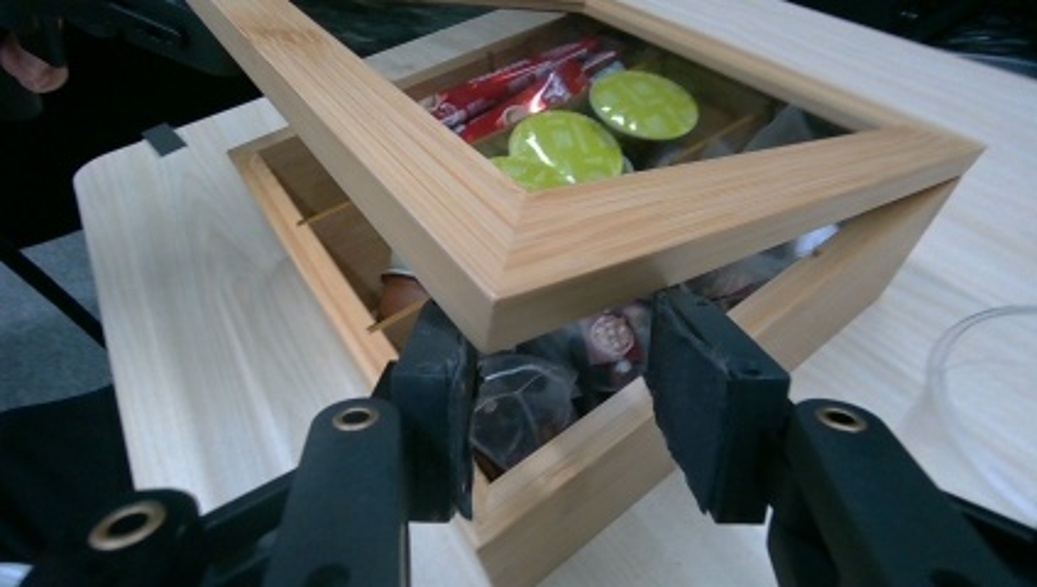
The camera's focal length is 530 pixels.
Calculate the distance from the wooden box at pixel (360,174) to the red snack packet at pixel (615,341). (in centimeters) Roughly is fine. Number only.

10

